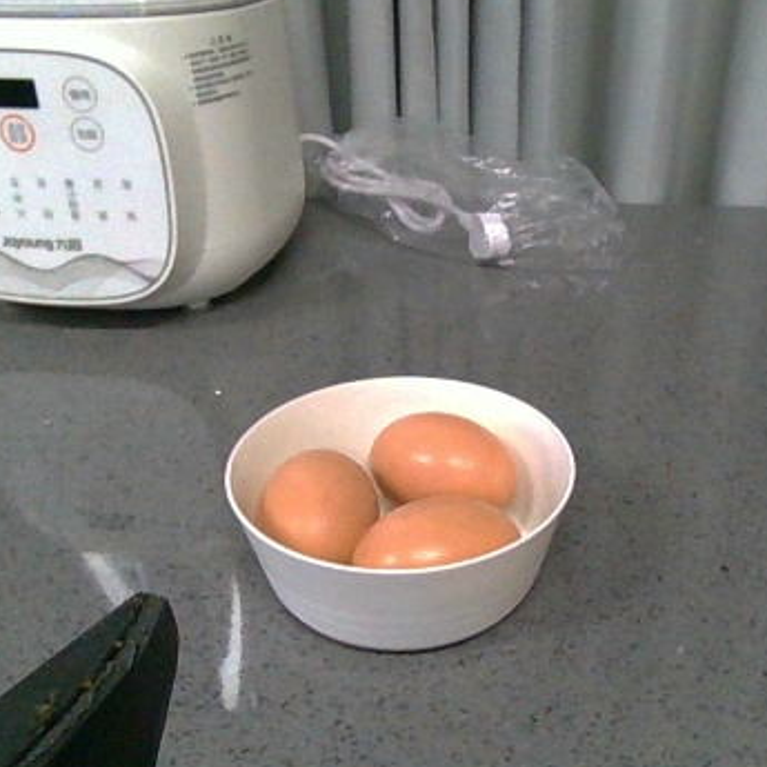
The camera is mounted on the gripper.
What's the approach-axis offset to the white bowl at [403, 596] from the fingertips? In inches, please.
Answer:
5.0 inches
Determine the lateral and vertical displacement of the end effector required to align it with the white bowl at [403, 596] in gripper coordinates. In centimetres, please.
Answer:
2.1 centimetres to the left, 10.8 centimetres down
